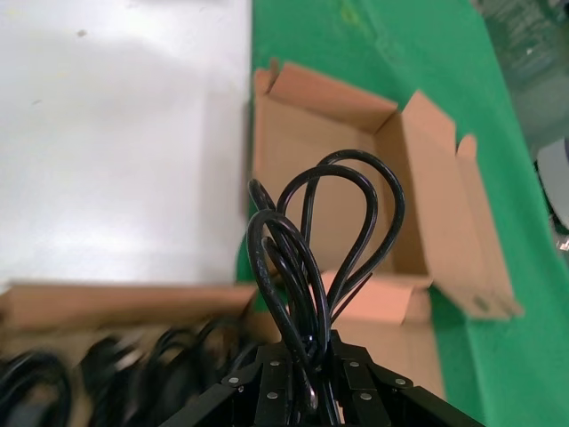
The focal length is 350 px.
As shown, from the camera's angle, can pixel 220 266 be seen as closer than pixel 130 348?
No

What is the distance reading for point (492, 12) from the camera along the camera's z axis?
3160mm

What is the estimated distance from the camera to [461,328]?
0.42 metres

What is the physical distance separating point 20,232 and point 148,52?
243 mm

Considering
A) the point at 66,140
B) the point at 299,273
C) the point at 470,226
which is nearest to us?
the point at 299,273

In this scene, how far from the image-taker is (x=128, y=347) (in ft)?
0.88

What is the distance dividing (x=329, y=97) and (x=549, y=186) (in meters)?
2.08

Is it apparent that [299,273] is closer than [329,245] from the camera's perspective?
Yes

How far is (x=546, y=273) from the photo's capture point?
568 millimetres

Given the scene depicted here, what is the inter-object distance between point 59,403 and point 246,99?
357mm

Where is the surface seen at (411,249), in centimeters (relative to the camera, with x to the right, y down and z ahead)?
(15.0, 4.1, 41.8)

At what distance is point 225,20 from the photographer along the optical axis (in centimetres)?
47.5

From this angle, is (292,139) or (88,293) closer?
(88,293)

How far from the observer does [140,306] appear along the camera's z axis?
0.27 meters

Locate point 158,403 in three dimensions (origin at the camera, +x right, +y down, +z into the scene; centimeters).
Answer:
(-9.0, 13.3, 24.4)

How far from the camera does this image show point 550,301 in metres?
0.55

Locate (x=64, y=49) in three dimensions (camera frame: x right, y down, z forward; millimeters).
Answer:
(-233, -175, 361)

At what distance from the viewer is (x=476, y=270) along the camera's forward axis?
0.49 m

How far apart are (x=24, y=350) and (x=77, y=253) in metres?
0.08

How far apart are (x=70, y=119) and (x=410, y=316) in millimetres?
422

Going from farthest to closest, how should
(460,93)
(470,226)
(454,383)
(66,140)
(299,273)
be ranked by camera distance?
(460,93) > (470,226) > (454,383) > (66,140) > (299,273)

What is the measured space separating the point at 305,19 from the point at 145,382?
0.54 m

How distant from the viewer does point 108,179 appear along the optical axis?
33.1 cm
